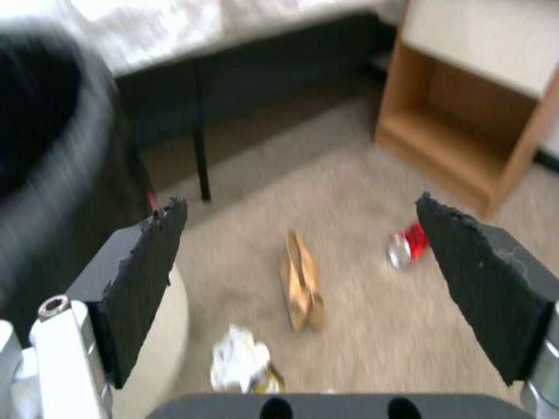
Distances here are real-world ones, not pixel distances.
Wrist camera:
The vector from point <335, 379> to point <197, 127> has a length of 50.4 centimeters.
The distance between the camera and point <307, 298> comes out to 54.6 centimeters.
The depth of point <254, 259> is 67.7 centimeters.
Point <197, 127> has a depth from the camera of 66.9 centimeters.
A straight line from point <254, 259> to point <356, 301> would be 24.3 centimeters long.
The z-distance from the camera to point <335, 379> is 51.3 centimeters.
In this image, the depth of point <356, 301> is roughly 61.8 centimeters.
From where the picture was taken, point <246, 244> is about 70.4 centimeters away.
